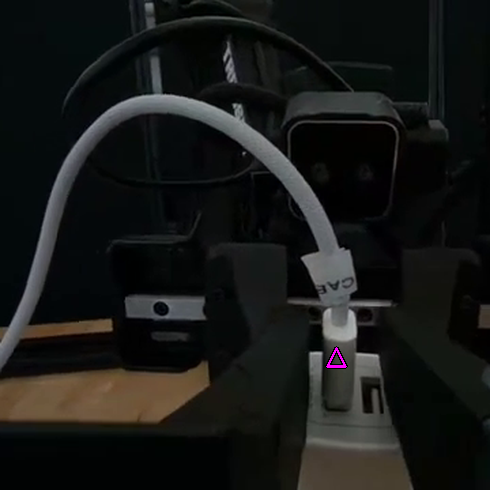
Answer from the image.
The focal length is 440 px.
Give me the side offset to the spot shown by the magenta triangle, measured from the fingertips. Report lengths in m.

left by 0.002m

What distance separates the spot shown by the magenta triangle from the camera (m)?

0.100m

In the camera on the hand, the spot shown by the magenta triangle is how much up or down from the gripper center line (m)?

down by 0.002m

